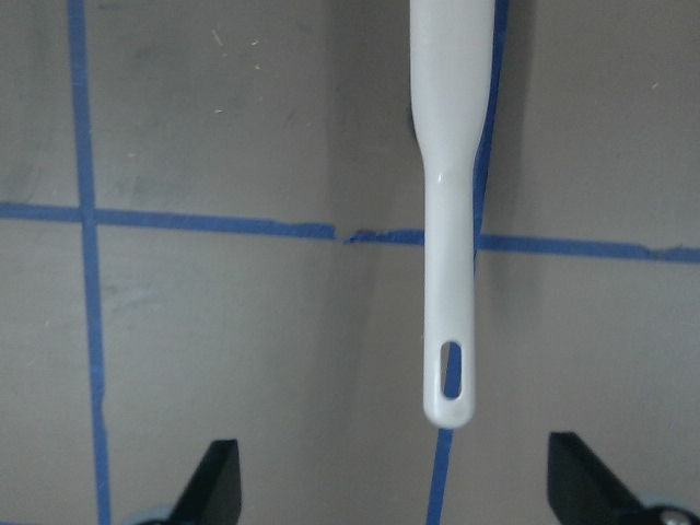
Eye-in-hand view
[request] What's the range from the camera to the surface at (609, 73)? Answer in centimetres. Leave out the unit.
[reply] 28.2
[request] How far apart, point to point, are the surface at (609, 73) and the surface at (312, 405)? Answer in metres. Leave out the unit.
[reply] 0.270
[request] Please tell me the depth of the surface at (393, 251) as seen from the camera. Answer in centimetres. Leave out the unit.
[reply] 31.2
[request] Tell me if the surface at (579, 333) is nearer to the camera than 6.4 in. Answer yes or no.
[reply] No.
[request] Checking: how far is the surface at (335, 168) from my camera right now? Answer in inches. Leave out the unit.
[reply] 11.9
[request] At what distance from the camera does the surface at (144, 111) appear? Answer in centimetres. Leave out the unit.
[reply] 29.6
